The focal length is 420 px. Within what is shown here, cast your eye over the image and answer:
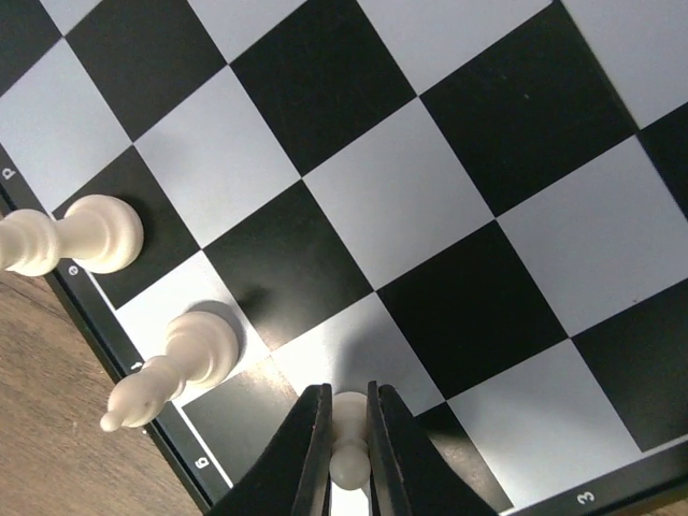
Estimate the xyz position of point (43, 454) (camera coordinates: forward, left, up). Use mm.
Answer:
(147, 105, -69)

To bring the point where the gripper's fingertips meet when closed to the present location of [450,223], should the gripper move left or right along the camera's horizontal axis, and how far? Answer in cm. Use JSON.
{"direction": "right", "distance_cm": 2.3}

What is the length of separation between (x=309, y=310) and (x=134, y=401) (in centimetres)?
4.2

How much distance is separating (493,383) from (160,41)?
113 millimetres

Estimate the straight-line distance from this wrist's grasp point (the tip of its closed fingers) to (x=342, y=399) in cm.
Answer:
0.3

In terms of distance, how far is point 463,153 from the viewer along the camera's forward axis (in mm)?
91

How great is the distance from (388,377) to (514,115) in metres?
0.066

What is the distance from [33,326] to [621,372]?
0.172 metres

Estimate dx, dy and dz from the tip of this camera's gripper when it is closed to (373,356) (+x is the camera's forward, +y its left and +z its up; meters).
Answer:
(0.006, -0.006, 0.011)

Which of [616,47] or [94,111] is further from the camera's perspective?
[94,111]

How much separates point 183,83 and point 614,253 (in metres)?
0.105

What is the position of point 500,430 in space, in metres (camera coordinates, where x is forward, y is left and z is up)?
(0.099, -0.038, -0.041)

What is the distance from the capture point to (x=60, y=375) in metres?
0.140

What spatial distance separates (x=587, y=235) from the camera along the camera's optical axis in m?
0.089

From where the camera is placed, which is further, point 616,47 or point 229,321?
point 229,321

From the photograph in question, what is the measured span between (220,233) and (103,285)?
3.8 centimetres

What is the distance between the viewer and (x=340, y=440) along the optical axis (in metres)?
0.086

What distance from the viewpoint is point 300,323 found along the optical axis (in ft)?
0.340

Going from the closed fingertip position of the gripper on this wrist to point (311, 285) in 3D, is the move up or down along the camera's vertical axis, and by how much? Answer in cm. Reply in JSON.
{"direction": "up", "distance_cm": 2.8}

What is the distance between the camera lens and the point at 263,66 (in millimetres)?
96

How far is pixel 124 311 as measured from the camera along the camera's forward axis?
112mm

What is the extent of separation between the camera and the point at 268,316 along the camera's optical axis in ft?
0.344

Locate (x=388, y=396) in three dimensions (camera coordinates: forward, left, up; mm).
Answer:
(84, -9, -28)

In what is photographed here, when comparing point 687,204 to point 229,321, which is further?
point 229,321

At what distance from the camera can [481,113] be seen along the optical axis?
8.9 centimetres
